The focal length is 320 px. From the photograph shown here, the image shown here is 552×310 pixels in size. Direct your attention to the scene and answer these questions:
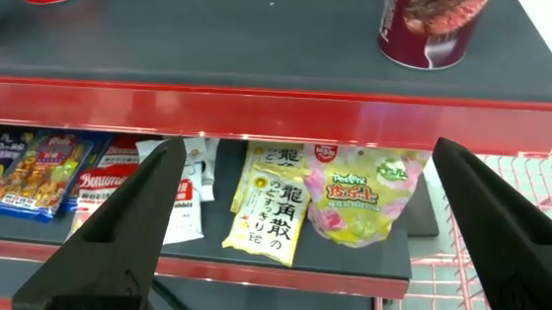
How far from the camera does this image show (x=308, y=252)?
591 millimetres

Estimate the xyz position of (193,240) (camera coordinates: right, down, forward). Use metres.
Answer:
(-0.158, 0.163, 0.620)

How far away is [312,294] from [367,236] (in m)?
0.442

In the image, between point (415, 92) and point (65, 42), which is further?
point (65, 42)

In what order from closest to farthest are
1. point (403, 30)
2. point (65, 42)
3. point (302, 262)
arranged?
point (403, 30) < point (65, 42) < point (302, 262)

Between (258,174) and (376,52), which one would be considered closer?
(376,52)

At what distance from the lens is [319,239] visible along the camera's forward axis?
604mm

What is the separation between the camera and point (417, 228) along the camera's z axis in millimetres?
1059

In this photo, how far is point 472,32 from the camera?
22.0 centimetres

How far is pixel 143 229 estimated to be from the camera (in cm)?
9.1

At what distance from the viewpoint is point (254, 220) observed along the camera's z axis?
60.7 cm

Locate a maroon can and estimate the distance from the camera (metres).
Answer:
(433, 21), 0.209 metres

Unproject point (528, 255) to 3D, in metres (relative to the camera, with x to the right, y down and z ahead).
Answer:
(0.057, 0.023, 0.072)

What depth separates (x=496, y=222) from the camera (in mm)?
84

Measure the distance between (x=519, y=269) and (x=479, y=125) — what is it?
18.7cm

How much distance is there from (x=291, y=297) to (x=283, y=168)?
0.456 meters

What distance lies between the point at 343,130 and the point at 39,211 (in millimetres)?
669

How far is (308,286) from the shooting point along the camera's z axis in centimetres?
59.3
